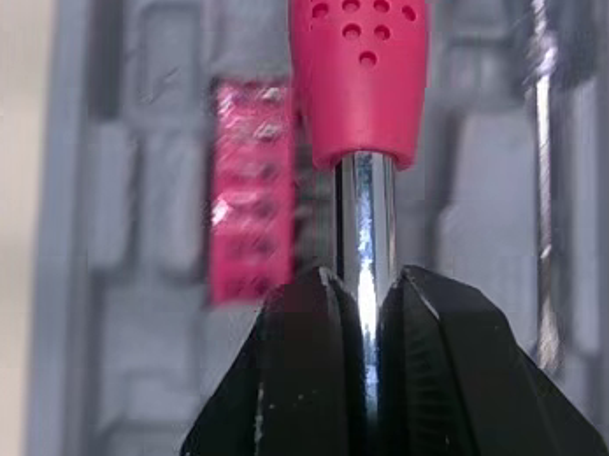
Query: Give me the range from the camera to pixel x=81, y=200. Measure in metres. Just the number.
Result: 0.136
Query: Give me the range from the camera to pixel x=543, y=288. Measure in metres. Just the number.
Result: 0.135
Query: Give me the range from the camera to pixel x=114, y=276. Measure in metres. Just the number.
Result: 0.139
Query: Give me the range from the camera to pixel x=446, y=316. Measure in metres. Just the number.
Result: 0.077
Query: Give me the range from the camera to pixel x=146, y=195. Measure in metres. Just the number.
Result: 0.139
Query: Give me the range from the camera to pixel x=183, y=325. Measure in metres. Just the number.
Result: 0.140
